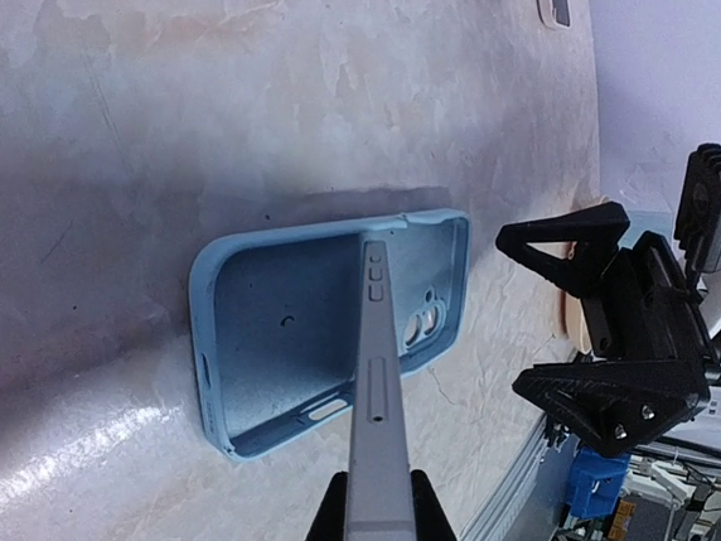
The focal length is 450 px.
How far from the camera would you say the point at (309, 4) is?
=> About 5.6 inches
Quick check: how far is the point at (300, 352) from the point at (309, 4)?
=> About 5.0 inches
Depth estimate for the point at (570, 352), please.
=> About 21.5 inches
